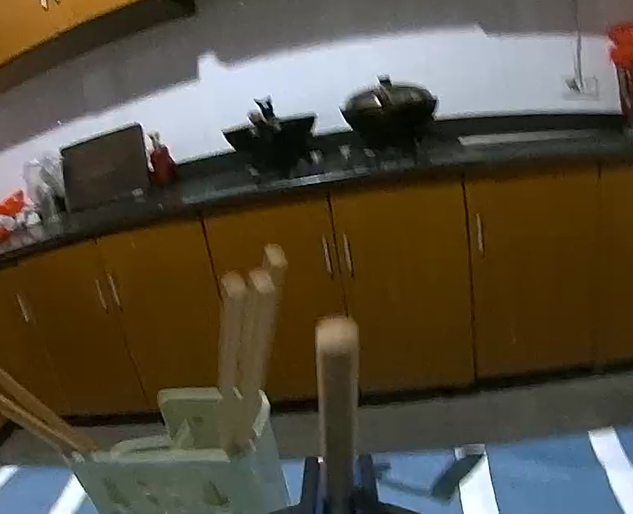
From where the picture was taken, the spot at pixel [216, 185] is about 166.0 cm away.
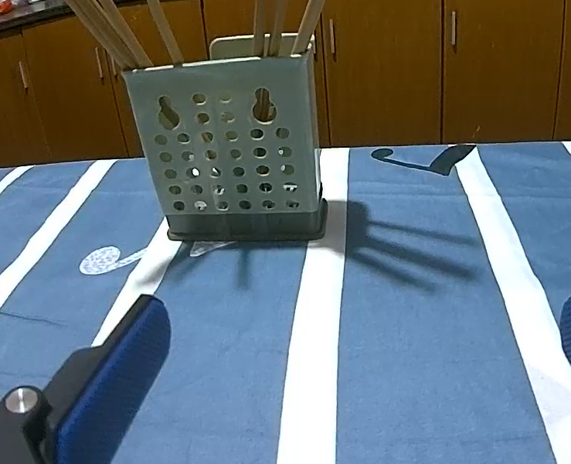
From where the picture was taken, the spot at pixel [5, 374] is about 27.1 cm away.
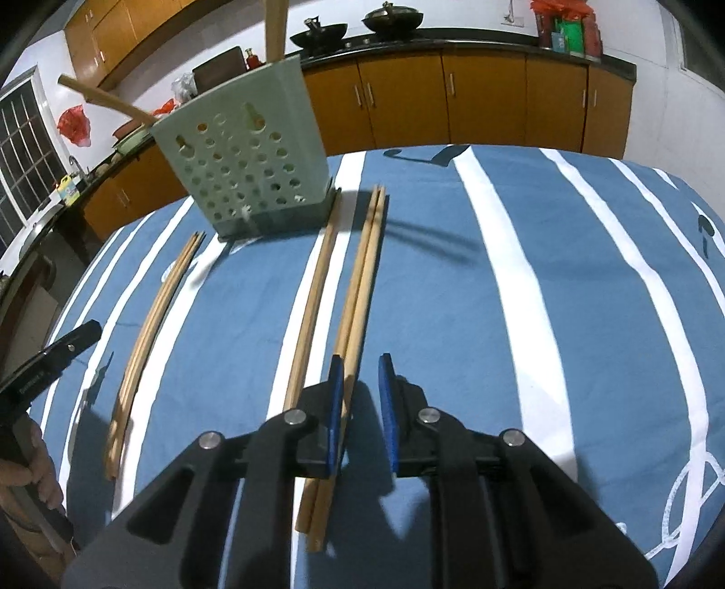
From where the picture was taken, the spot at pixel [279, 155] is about 18.3 cm away.
